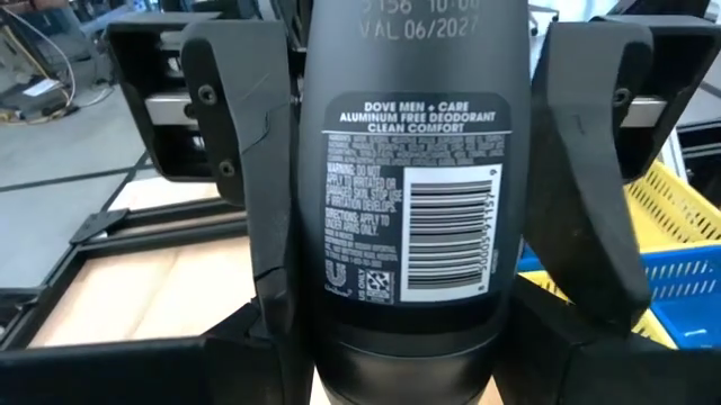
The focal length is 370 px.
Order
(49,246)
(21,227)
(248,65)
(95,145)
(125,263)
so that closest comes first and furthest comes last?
(248,65) → (125,263) → (49,246) → (21,227) → (95,145)

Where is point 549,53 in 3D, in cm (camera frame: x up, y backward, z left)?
(3.7, -8.8, -4.5)

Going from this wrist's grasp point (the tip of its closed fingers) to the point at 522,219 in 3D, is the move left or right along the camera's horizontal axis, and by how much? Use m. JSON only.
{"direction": "right", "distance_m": 0.021}

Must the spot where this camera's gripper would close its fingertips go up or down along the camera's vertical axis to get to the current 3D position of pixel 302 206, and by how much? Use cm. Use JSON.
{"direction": "up", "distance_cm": 1.9}

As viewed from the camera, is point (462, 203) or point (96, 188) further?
point (96, 188)

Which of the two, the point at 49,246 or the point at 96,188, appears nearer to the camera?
the point at 49,246

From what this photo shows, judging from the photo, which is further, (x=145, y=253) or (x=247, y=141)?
(x=145, y=253)

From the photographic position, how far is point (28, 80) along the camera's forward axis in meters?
3.816

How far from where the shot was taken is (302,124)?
0.226 feet

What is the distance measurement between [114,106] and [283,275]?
4.289m

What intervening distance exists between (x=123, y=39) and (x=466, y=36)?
10.6 centimetres

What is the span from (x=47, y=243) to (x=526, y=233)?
2600 mm

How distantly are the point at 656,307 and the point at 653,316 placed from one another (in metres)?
0.036

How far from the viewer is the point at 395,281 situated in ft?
0.211

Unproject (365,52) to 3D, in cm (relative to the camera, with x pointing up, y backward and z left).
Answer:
(2.4, -5.6, 0.0)

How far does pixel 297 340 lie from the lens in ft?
0.216

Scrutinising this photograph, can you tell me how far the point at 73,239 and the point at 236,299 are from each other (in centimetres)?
27.5

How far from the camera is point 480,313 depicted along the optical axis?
0.226ft

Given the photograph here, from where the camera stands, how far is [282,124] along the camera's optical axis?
3.19 inches

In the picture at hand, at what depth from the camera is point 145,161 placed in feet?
8.367

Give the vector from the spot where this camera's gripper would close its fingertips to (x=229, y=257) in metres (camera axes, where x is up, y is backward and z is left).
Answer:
(-0.046, -0.352, 0.180)

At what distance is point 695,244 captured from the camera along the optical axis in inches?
12.19

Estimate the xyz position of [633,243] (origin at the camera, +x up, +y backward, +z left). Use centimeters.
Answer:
(-0.7, -6.3, -4.7)

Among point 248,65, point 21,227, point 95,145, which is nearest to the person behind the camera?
point 248,65

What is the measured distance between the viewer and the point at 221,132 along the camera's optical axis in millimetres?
107

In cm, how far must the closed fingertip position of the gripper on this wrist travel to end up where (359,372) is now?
4.2

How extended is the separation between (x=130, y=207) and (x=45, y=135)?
3.610 m
